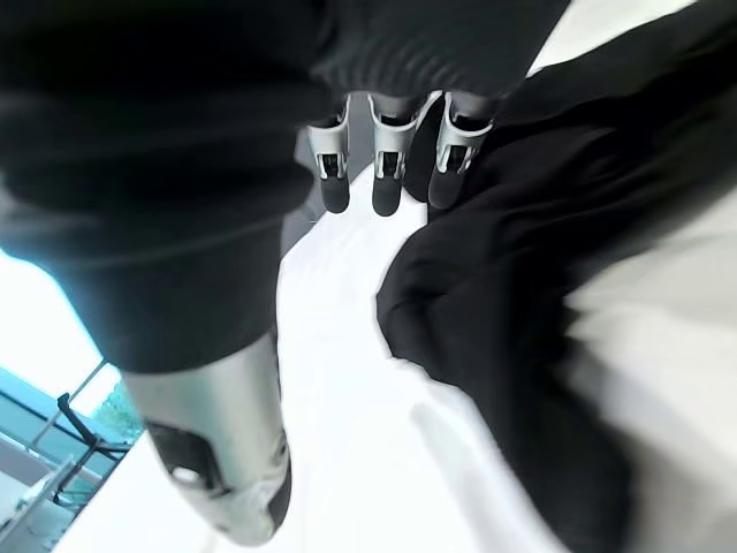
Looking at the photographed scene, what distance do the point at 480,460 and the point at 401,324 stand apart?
0.09 metres

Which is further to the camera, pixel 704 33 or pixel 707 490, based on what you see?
pixel 704 33

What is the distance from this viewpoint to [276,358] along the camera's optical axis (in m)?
0.07

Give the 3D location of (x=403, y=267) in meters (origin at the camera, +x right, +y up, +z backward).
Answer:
(0.031, 0.016, -0.242)

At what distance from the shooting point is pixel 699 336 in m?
0.16

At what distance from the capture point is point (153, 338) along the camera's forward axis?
5.7 cm

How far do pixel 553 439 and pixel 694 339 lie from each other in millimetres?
81

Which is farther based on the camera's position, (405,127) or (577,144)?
(577,144)

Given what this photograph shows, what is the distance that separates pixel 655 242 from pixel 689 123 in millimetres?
75

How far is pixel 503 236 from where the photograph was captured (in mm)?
214

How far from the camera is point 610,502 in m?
0.14

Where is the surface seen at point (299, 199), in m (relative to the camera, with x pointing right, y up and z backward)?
(-0.010, 0.015, -0.059)

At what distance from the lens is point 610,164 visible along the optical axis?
214 millimetres

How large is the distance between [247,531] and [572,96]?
11.51 inches

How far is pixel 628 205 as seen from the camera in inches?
7.93

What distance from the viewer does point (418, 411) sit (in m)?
0.23

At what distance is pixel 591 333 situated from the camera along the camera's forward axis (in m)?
0.19

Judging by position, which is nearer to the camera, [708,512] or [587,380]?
[708,512]

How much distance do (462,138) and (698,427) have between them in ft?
0.50

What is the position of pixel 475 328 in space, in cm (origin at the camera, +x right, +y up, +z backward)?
(6.5, -2.2, -19.5)
